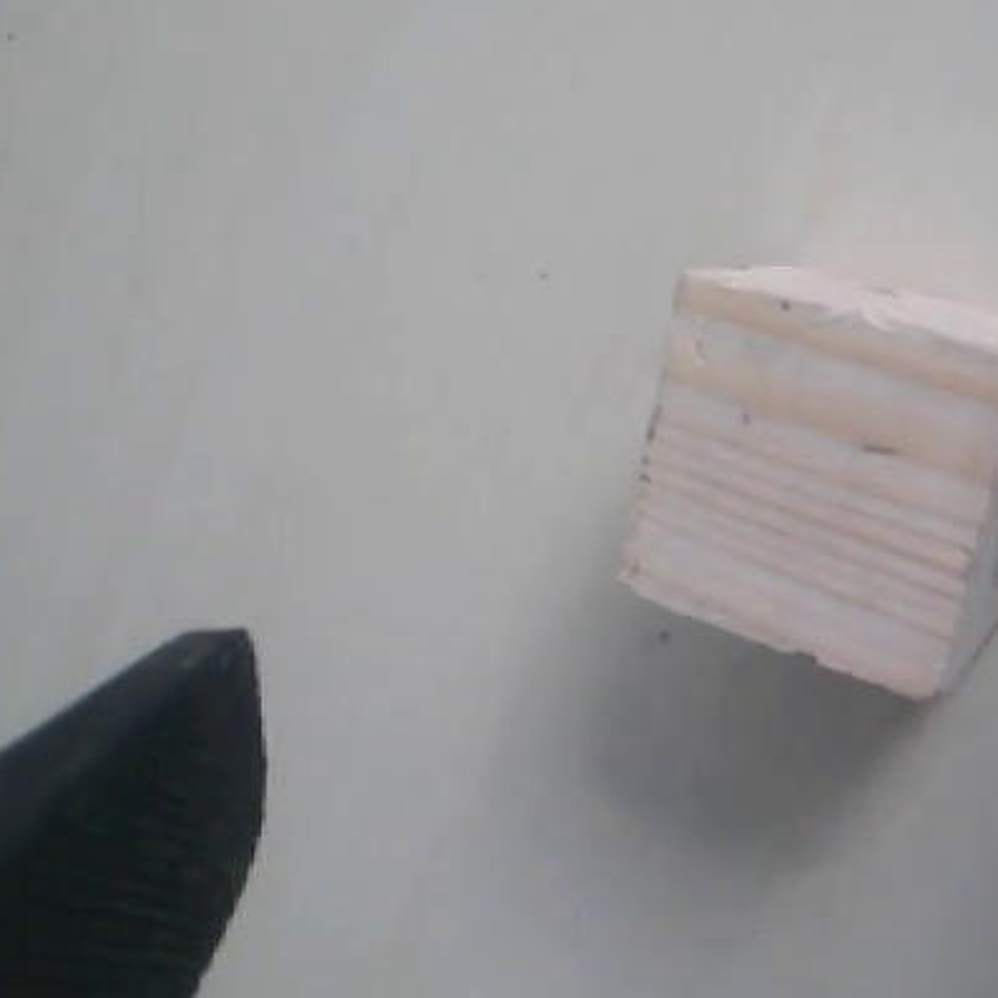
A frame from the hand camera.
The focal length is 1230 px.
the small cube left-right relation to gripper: right
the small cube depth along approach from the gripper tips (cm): 5.0
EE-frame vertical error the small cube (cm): up 1.0
